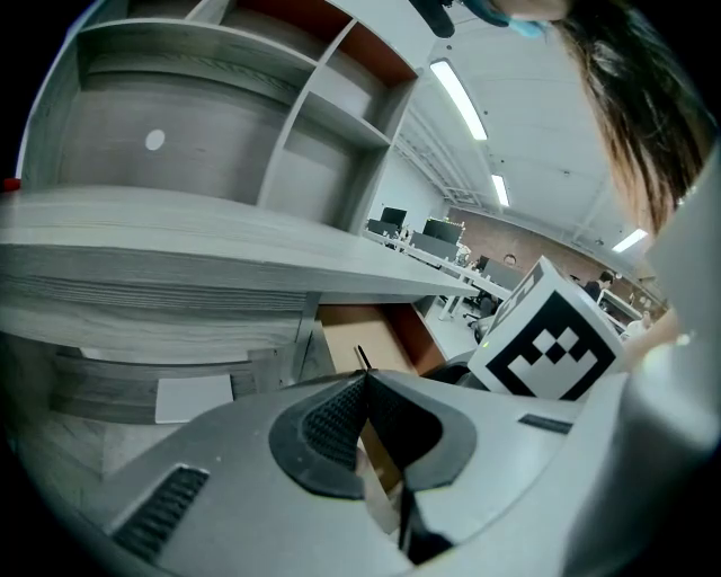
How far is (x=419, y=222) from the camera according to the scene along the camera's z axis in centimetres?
448.9

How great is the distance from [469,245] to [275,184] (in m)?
5.478

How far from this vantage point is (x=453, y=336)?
2.078 metres

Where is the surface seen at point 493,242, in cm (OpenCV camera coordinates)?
(371.5, -124.0, 404.4)

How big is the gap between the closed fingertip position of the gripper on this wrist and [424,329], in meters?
0.177

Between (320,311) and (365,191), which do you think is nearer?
(320,311)

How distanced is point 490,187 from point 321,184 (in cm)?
454.3

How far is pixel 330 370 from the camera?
128 millimetres

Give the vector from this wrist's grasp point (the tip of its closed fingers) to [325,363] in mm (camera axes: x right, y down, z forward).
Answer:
(-39, 10, 22)

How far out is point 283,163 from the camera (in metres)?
0.366

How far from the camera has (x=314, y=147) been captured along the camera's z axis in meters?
0.387

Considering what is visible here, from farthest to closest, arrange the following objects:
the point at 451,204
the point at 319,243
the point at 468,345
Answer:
the point at 451,204, the point at 468,345, the point at 319,243

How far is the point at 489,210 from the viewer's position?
401.9 cm

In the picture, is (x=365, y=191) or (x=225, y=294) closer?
(x=225, y=294)

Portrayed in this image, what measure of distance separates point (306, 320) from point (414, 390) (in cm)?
9.4

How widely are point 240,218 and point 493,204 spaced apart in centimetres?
558.7

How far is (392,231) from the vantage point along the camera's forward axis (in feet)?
9.871

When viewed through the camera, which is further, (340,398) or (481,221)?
(481,221)

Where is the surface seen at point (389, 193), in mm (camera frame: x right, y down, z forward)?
(613, -2133, 3581)

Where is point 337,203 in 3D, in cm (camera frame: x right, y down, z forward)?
(-7.8, -26.3, 50.4)

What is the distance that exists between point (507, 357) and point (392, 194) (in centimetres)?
422.5

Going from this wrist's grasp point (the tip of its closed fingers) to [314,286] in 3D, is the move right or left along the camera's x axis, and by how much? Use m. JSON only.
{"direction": "left", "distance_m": 0.029}

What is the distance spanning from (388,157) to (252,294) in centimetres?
49.0

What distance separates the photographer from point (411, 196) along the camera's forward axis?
3.935 m

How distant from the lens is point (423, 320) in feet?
0.881

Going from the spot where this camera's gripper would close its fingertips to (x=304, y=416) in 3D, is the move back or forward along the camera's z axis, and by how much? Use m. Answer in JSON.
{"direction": "back", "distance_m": 0.053}

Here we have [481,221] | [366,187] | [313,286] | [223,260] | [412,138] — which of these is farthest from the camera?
[481,221]
